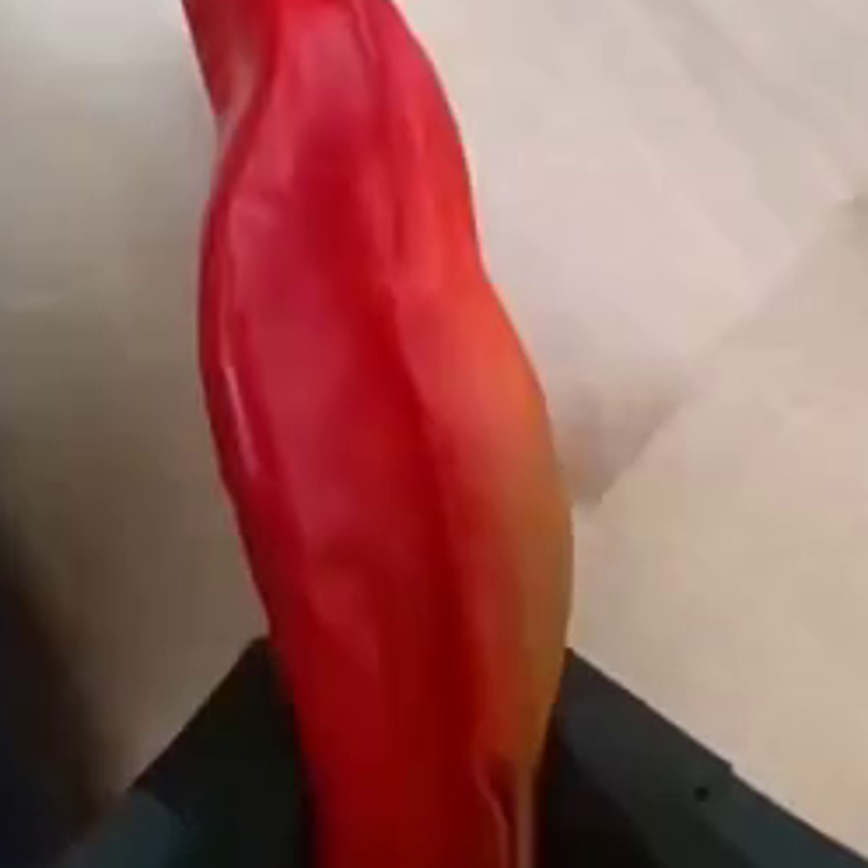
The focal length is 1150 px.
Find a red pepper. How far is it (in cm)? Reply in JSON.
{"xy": [376, 400], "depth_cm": 8.0}
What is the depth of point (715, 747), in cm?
13.7
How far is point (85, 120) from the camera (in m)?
0.118
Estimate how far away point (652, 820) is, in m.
0.070
